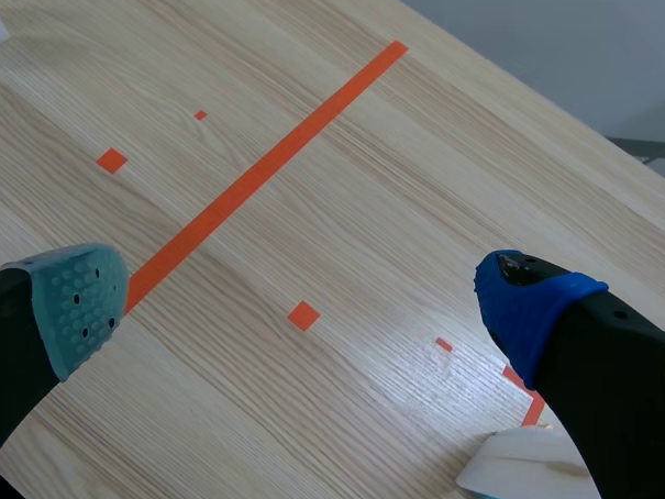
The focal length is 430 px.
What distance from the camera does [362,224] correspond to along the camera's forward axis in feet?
1.299

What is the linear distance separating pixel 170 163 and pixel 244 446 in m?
0.247

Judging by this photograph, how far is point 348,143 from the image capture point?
430 millimetres

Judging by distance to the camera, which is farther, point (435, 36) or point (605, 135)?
point (605, 135)

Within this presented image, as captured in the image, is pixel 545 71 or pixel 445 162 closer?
pixel 445 162

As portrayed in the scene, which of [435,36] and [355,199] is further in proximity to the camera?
[435,36]

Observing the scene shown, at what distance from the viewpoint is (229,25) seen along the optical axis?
1.522 feet

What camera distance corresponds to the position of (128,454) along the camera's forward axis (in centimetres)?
29.3

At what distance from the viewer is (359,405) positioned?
0.333 m

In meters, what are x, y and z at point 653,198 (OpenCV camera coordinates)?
(0.364, -0.058, 0.475)

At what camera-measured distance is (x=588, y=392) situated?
78 mm

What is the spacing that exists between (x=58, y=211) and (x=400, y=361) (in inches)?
12.02

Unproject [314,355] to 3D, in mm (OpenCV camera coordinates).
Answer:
(-14, 84, 342)

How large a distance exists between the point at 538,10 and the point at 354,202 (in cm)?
92.8

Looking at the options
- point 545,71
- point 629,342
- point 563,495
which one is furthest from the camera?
point 545,71

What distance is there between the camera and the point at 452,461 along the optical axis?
1.079ft

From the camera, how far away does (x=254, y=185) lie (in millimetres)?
393

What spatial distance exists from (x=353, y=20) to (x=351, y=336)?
0.372 metres

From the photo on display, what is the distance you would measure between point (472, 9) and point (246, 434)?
1064 mm

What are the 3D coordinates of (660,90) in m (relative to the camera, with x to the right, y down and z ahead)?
(0.970, -0.471, 1.240)

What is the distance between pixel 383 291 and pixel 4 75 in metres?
0.396

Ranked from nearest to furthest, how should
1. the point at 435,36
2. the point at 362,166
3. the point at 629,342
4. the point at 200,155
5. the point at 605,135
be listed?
the point at 629,342 < the point at 200,155 < the point at 362,166 < the point at 435,36 < the point at 605,135

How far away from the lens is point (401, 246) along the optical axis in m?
0.394
